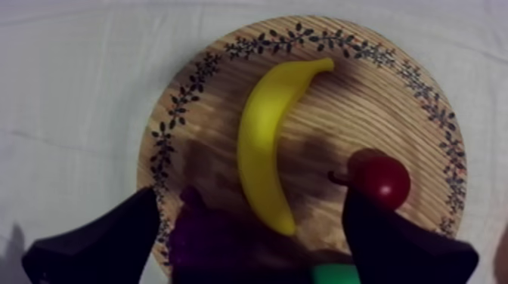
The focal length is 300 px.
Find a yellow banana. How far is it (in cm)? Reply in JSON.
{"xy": [264, 143], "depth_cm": 21.9}
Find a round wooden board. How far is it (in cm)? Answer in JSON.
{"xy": [205, 113], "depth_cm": 25.6}
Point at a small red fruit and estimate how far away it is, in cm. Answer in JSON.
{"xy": [381, 181], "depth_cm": 20.4}
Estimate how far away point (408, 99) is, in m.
0.232
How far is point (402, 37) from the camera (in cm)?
24.0
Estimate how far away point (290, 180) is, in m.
0.253
